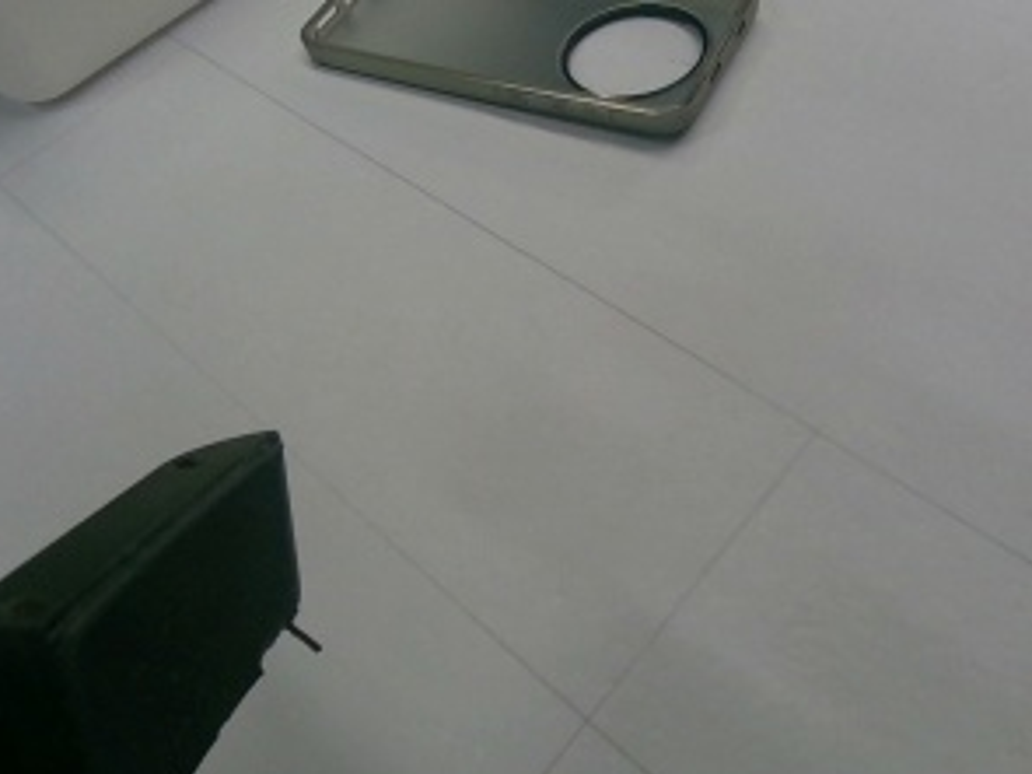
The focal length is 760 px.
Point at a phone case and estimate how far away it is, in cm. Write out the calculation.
Position in the image: (533, 47)
Edges: (344, 70), (722, 70)
Span in the image = 722 - 344 = 378 px
Actual span: about 14.5 cm
Distance from the camera = focal length * actual span / span in the image = 760 * 14.5 / 378 = 29.2 cm
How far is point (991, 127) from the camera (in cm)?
24.3
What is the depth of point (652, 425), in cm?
20.8
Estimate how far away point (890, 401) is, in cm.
20.3
